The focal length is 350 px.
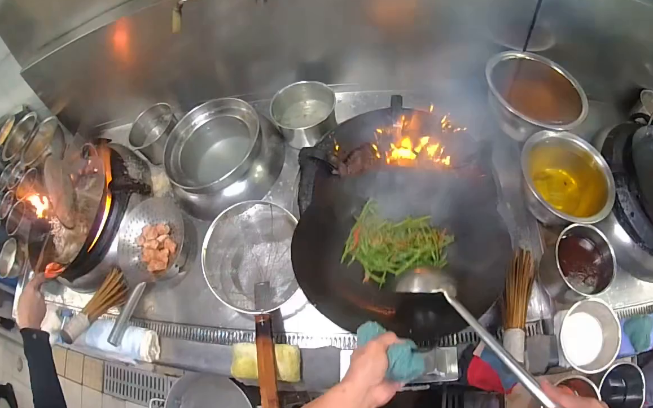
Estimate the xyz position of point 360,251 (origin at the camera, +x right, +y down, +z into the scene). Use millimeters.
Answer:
(74, 104, 755)

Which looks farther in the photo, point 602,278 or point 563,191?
point 563,191

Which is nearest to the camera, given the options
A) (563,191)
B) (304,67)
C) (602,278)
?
(602,278)

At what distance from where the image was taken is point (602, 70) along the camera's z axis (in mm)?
928

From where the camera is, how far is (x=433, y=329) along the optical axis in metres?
0.647

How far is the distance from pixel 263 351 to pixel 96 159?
84.9 cm

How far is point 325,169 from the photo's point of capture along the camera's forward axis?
0.870 m

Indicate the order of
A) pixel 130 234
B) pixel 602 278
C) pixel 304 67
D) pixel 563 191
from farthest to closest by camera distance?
pixel 304 67 > pixel 130 234 > pixel 563 191 > pixel 602 278

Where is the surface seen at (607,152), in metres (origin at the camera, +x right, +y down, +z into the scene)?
(0.801, -0.163, 0.752)

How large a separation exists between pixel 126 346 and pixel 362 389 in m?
0.663

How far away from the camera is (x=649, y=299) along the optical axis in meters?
0.649

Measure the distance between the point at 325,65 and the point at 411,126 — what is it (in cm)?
49.6

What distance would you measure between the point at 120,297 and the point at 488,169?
1.129 m

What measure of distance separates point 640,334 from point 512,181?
0.569 meters

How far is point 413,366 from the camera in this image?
431mm

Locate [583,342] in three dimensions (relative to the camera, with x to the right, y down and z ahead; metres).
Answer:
(0.556, 0.307, 0.566)

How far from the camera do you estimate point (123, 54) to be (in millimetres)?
1419

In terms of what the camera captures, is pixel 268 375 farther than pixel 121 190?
No

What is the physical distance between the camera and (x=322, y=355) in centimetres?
72.0

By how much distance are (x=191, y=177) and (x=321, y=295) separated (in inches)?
25.63

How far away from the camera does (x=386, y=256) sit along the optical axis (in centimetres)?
74.2

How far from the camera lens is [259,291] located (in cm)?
83.7

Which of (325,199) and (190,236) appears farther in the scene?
(190,236)
